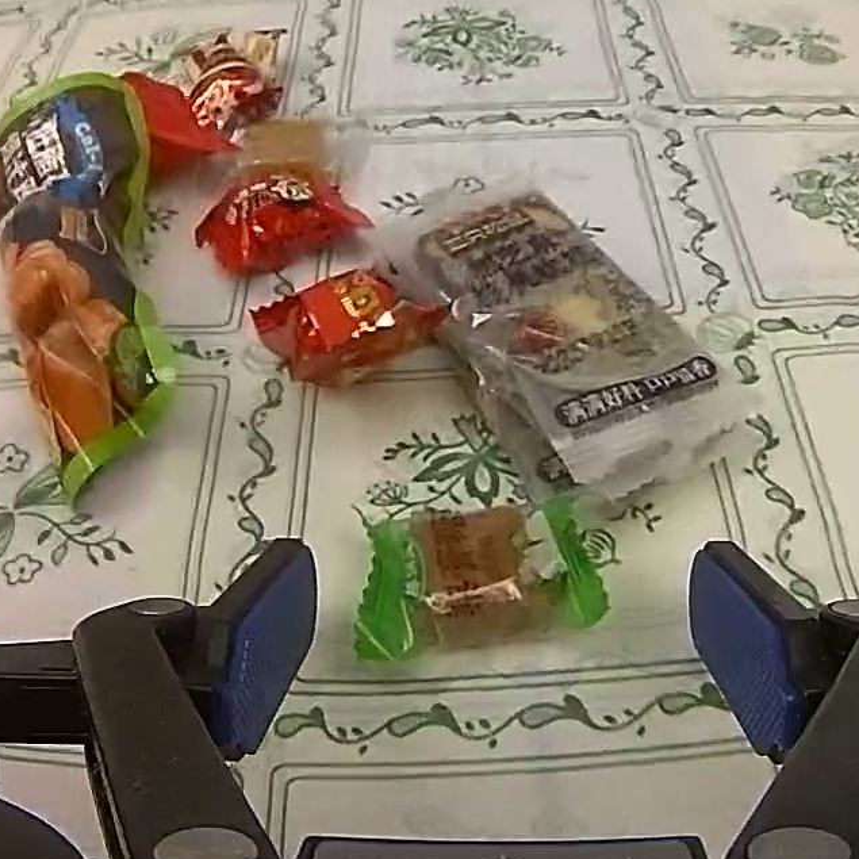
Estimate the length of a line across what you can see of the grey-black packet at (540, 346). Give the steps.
True size ≈ 3.9 cm
Opposite edges: (477, 389), (636, 283)
Size in pixels = √((636 − 477)² + (389 − 283)²) = 191 px
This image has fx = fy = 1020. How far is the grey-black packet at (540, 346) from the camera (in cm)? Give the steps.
Depth = focal length × true size ÷ size in pixels = 1020 × 3.9 ÷ 191 = 20.8 cm
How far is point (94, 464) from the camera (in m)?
0.186
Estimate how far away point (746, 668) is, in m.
0.107
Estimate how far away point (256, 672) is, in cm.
10.2
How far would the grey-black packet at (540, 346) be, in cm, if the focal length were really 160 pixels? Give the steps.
Depth = focal length × true size ÷ size in pixels = 160 × 3.9 ÷ 191 = 3.3 cm
